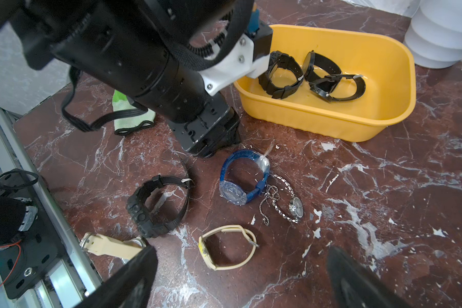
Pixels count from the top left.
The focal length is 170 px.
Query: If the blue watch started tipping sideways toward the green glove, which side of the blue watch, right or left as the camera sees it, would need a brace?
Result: Left
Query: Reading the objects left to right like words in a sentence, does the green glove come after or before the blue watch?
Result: Before
